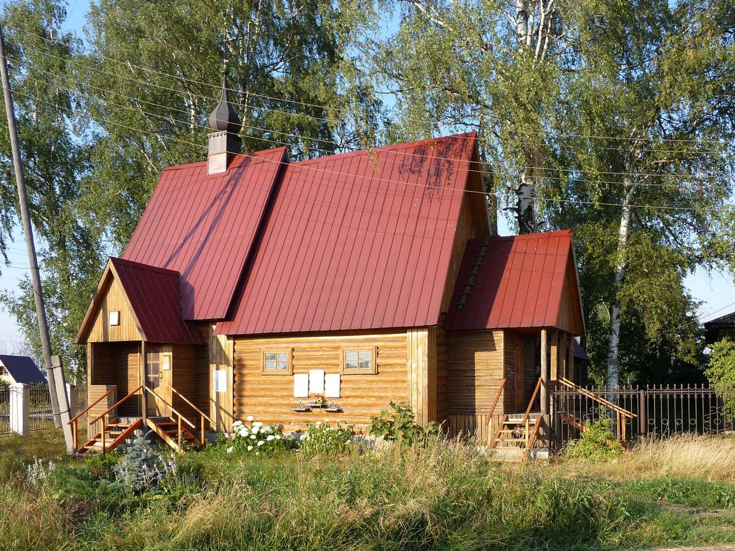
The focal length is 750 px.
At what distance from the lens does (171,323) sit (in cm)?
1967

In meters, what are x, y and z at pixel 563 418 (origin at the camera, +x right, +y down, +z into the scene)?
(4.47, 3.27, 17.19)

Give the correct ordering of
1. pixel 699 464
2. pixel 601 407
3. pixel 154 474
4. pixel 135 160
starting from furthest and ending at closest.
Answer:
pixel 135 160
pixel 601 407
pixel 699 464
pixel 154 474

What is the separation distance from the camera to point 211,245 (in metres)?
21.7

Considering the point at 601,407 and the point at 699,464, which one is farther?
the point at 601,407

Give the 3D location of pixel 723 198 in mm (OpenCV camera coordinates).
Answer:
(10818, -2353, 22844)

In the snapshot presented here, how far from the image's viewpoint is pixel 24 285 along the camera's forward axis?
3506cm

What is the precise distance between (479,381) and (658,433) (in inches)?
372

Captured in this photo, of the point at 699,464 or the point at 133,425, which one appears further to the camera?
the point at 133,425

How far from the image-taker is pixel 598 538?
9.42 meters

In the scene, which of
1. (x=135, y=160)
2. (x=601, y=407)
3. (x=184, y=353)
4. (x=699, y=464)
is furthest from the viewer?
(x=135, y=160)

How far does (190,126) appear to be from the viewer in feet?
104

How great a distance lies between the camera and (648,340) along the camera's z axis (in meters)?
29.0

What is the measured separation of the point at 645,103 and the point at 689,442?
1172 centimetres

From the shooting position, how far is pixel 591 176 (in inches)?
878

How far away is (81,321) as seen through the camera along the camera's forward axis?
3177 cm

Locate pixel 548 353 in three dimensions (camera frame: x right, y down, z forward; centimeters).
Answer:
(507, 219, 2108)

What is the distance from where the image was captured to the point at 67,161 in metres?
34.7

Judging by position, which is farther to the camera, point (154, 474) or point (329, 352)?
point (329, 352)

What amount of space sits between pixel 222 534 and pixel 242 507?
1.26ft

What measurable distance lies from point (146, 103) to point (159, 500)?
1026 inches

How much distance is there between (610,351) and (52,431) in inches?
702

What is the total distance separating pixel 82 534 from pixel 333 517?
270 centimetres
